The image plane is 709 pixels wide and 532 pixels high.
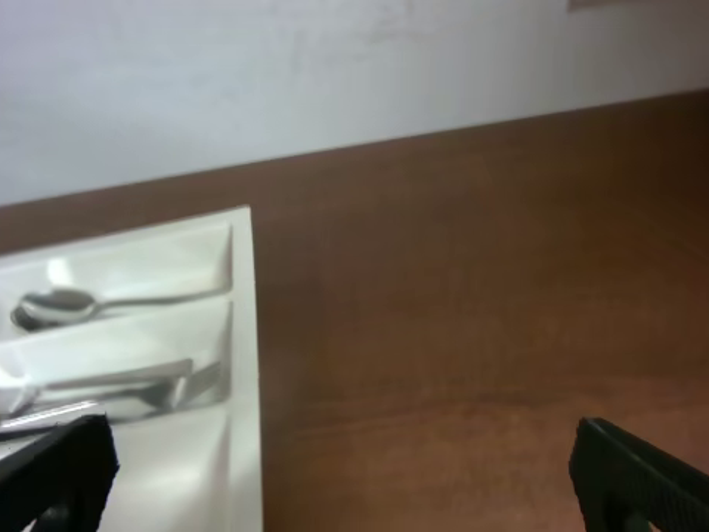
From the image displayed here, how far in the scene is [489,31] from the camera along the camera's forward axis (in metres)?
0.577

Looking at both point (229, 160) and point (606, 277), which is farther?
point (229, 160)

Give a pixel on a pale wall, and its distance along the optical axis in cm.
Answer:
(310,74), 57.9 cm

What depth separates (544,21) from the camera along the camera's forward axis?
0.579m

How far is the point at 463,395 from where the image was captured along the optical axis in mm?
339

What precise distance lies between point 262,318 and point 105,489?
12.83 inches

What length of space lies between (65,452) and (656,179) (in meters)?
0.582

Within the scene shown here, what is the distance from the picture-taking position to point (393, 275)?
44.1 cm

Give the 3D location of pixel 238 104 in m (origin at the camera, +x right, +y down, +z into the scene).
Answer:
(-0.144, -0.201, 0.588)

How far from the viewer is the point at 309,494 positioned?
0.296 metres

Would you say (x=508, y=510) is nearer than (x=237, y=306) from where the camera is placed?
Yes

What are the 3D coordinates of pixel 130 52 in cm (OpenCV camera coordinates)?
(-25.6, -24.4, 53.4)

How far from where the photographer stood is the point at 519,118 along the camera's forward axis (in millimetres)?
655

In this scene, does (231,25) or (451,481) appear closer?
(451,481)

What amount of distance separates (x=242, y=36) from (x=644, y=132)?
0.493 meters

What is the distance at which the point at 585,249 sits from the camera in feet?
1.448

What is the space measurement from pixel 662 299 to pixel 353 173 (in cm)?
34.6

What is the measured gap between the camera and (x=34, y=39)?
0.511 metres
